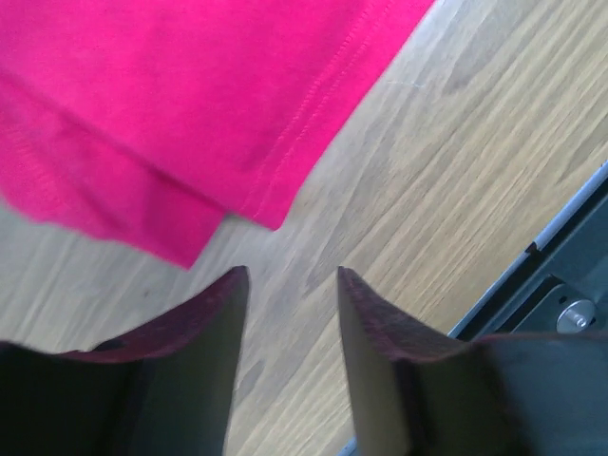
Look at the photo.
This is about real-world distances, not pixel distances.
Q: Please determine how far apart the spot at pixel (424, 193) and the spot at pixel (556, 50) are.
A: approximately 3.5 inches
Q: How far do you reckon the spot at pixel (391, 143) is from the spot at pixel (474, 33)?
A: approximately 2.3 inches
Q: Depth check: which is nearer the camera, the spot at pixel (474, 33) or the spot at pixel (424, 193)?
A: the spot at pixel (474, 33)
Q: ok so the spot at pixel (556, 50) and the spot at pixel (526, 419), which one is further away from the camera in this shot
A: the spot at pixel (556, 50)
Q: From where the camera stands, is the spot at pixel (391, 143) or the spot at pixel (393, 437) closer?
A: the spot at pixel (393, 437)
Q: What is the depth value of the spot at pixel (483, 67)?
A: approximately 6.7 inches
